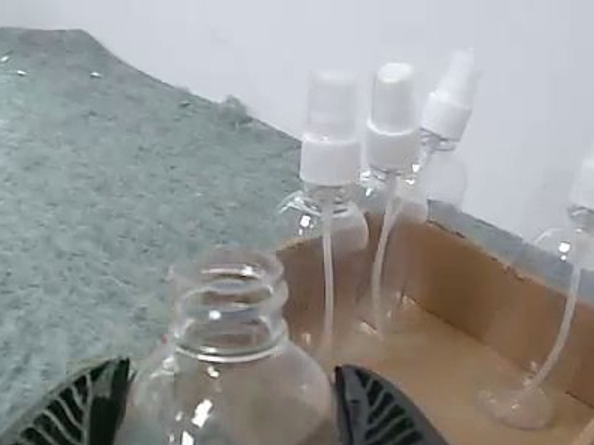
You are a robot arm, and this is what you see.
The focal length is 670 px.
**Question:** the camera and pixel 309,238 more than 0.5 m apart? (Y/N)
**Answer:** N

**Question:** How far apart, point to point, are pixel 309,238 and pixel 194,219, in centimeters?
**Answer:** 16.1 cm

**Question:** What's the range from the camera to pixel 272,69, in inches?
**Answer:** 22.1 in

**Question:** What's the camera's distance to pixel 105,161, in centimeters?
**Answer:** 47.6 cm

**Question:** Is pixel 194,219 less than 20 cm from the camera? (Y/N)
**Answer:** N

